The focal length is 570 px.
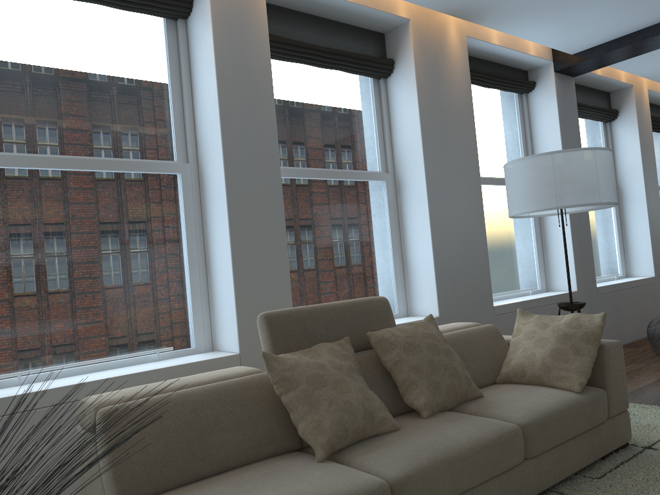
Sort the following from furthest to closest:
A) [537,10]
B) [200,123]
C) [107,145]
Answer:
[537,10] → [200,123] → [107,145]

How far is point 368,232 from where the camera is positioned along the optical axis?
4.45 meters

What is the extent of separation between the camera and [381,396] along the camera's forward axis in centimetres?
269

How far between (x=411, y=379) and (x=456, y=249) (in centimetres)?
208

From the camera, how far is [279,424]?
2.33m

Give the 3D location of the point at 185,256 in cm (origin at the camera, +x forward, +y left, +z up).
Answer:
(349, 88, -5)

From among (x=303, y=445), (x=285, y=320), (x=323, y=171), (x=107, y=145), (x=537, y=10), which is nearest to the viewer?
(x=303, y=445)

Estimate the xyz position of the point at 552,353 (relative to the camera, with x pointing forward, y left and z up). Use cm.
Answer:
(301, -117, -56)

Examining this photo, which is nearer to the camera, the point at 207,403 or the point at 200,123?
the point at 207,403

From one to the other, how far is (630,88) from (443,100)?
3.66 meters

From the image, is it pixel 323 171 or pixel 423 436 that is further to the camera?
pixel 323 171

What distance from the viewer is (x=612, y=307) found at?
6.11 m

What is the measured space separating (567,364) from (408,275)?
71.1 inches

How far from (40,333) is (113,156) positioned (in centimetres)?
106

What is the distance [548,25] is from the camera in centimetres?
483

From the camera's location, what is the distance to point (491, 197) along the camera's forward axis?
18.0 feet

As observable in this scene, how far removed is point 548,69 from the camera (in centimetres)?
582

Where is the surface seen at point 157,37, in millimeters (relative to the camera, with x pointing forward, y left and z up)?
(3541, 1068, 1300)

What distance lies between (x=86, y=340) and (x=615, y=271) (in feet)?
20.1

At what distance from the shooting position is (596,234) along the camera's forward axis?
6.72m

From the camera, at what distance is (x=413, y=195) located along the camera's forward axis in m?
4.53

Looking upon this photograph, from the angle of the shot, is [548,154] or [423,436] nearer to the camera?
[423,436]

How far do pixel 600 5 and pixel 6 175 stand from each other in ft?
14.4
